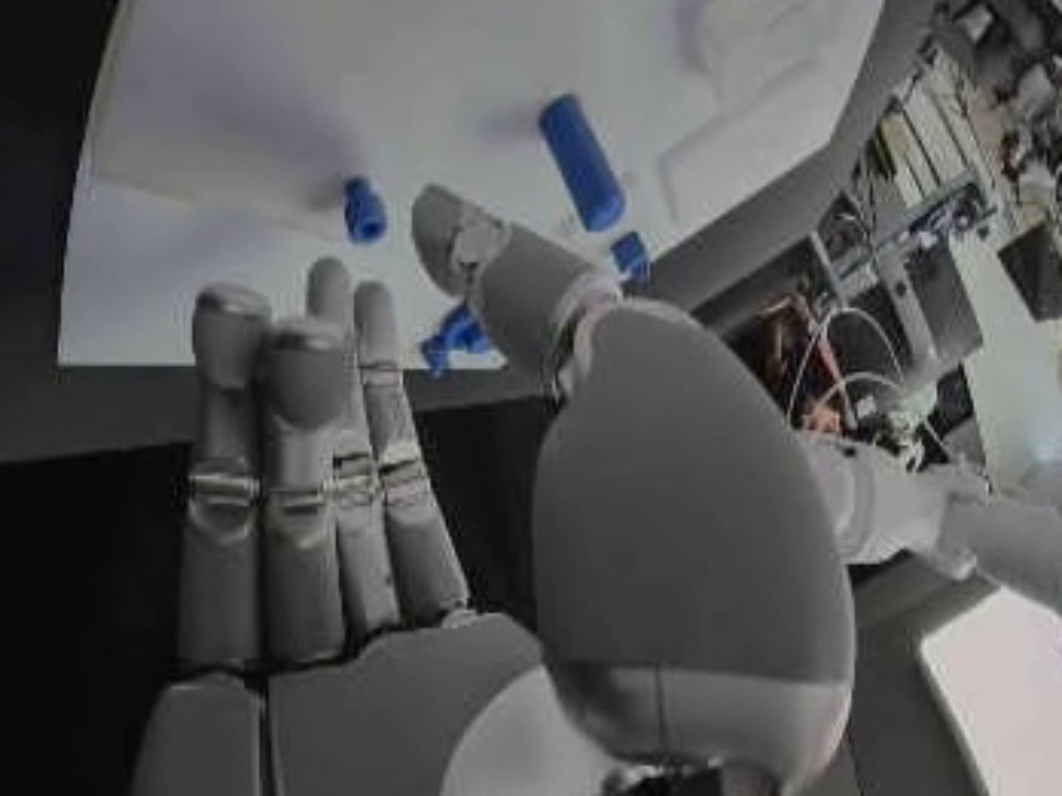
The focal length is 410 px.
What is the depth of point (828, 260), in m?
0.929
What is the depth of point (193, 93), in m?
0.080
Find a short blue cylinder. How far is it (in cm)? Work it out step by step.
Position in the image: (578, 154)
Edge pixels: (550, 103), (610, 223)
Apparent size = √((610 − 550)² + (223 − 103)²) = 134 px
True size ≈ 4.1 cm
Depth = focal length × true size / apparent size = 410 × 4.1 / 134 = 12.5 cm
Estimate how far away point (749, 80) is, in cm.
16.2
